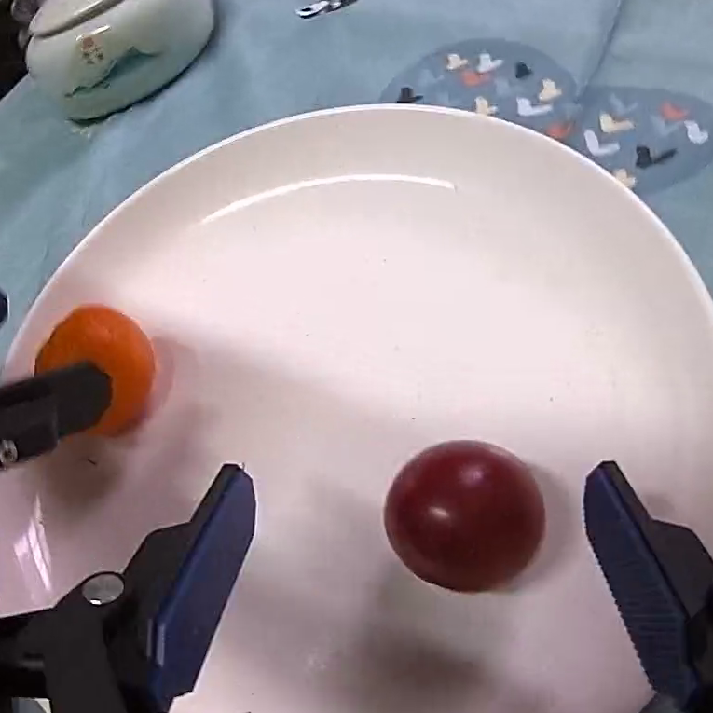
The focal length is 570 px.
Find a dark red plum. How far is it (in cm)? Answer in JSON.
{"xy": [464, 528], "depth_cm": 12.3}
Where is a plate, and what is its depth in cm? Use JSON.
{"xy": [394, 239], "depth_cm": 21.5}
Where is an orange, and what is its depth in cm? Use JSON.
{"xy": [120, 341], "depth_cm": 17.2}
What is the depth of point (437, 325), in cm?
19.5
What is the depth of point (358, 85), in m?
0.28
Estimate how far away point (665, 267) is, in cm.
16.3
